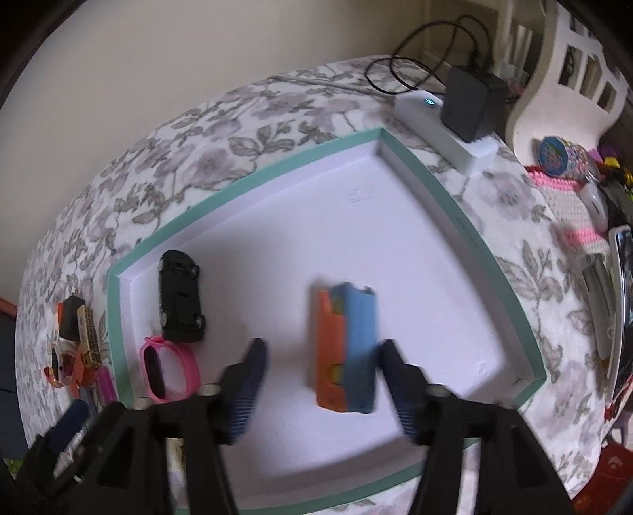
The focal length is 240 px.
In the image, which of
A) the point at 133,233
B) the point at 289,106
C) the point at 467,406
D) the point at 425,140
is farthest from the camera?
the point at 289,106

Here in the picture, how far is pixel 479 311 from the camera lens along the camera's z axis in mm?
144

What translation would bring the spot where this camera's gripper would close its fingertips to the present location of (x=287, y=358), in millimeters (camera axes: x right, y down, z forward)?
(-23, 16, 24)

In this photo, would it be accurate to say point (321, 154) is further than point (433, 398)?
Yes

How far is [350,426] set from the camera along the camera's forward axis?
133mm

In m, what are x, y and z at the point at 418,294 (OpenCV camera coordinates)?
(0.065, 0.010, 0.155)

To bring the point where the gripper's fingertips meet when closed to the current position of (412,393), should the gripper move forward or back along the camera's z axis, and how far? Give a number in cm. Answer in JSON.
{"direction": "back", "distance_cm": 5.4}

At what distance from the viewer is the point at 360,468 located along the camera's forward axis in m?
0.122

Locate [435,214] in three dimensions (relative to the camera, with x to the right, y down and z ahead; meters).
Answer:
(0.088, -0.049, 0.168)

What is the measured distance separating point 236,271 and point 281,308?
0.048 metres

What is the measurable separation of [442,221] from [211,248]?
7.35 inches

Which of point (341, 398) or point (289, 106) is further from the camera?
point (289, 106)

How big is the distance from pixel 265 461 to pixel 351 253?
0.161m

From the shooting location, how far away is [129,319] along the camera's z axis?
0.592ft

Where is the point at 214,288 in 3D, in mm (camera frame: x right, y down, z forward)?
(-83, 7, 178)

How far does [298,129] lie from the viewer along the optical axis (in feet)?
0.754

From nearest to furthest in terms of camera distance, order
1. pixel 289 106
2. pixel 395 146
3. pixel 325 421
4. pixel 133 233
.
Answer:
pixel 325 421
pixel 395 146
pixel 133 233
pixel 289 106

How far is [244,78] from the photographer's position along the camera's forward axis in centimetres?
30.5

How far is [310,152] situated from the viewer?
17.8 cm

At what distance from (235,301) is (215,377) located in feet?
0.193

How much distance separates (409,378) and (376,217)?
128 mm

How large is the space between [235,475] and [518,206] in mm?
329

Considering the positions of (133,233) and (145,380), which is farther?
(133,233)

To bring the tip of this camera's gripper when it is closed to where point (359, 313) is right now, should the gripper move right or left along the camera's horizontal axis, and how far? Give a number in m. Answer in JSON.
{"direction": "right", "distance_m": 0.018}

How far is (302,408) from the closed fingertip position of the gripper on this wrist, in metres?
0.050

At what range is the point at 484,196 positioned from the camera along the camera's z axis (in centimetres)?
17.4

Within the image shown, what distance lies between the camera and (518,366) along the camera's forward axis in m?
0.123
